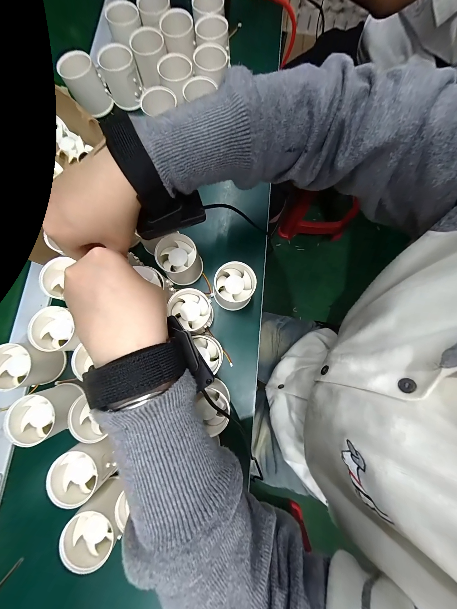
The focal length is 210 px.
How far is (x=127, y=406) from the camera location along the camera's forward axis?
0.364 feet

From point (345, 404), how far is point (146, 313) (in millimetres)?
201

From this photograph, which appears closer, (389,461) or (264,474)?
(389,461)

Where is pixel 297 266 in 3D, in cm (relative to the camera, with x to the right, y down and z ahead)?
(37.5, -20.8, 112.4)

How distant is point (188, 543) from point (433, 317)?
0.232 m

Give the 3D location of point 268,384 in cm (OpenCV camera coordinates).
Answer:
(8.0, 16.2, 41.4)

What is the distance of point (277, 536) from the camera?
158mm

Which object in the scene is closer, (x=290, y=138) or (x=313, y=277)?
(x=290, y=138)

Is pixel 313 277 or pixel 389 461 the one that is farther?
pixel 313 277

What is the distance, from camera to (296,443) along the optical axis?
0.353 meters

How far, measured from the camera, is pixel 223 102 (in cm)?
15.9

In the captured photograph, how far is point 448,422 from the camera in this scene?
151 mm

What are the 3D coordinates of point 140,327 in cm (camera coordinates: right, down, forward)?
(-5.5, 1.4, 12.9)

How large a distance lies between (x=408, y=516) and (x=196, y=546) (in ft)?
0.423

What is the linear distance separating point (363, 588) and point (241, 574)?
0.072 meters

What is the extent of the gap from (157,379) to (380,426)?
0.179 meters

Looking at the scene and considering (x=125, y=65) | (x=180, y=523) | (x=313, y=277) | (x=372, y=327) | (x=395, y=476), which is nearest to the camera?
(x=180, y=523)

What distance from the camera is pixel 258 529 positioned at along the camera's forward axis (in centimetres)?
14.2

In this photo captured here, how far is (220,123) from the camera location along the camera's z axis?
16.0cm

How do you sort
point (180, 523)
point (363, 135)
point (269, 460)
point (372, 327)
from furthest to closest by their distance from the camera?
point (269, 460) > point (372, 327) > point (363, 135) > point (180, 523)

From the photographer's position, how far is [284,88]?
0.532 feet

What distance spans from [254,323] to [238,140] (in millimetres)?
216

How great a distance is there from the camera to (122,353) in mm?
123
